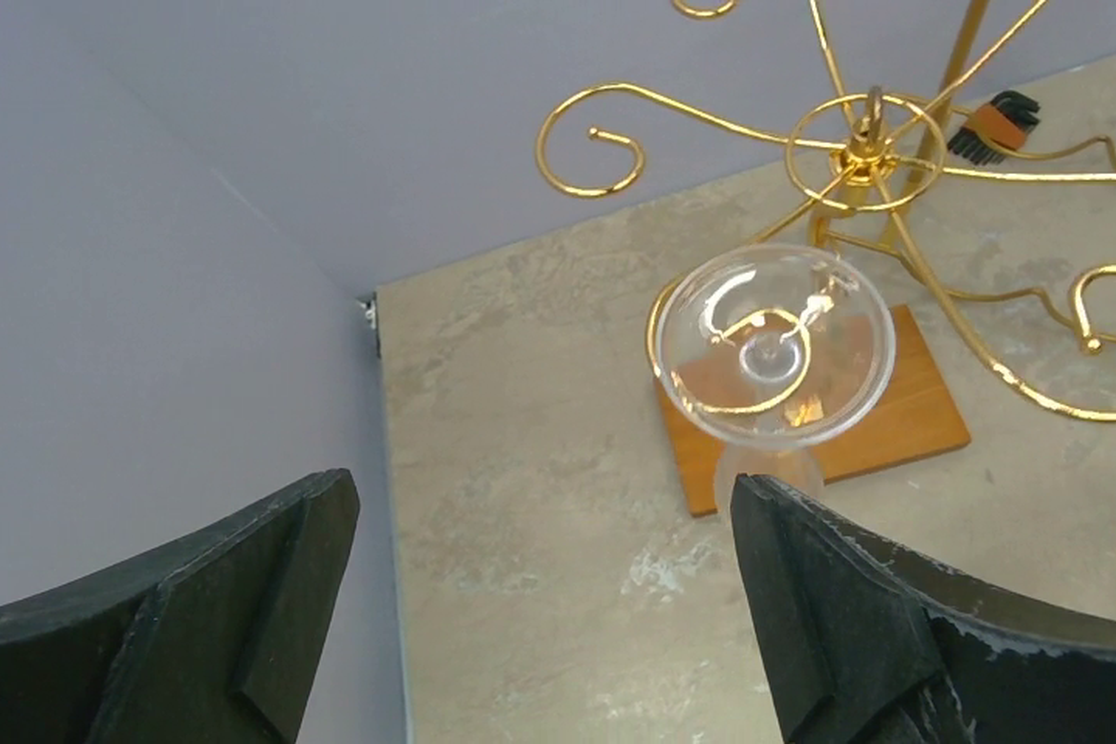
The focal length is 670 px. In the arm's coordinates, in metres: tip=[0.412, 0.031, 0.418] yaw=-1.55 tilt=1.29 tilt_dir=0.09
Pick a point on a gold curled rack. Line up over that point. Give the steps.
Gold curled rack: at (864, 155)
Spot straight below the gripper: (694, 629)
Offset right in the picture: about 0.102 m
Offset up in the picture: about 0.142 m
Picture right, in the arm's axes = (cos(yaw), sin(yaw)) = (cos(-1.55), sin(-1.55)) = (0.021, -1.000)
Picture up, in the arm's axes = (-sin(yaw), cos(yaw)) = (1.000, 0.021)
Move = offset right * picture right + offset up * picture up = 0.102 * (0.021, -1.000) + 0.142 * (1.000, 0.021) = (0.144, -0.099) m
New position = tip + move = (0.412, 0.031) + (0.144, -0.099) = (0.556, -0.068) m
Length of the move = sqrt(0.144^2 + (-0.099)^2) = 0.175 m
Lined up before the move (within 0.02 m)? 0.175 >= 0.02, so no
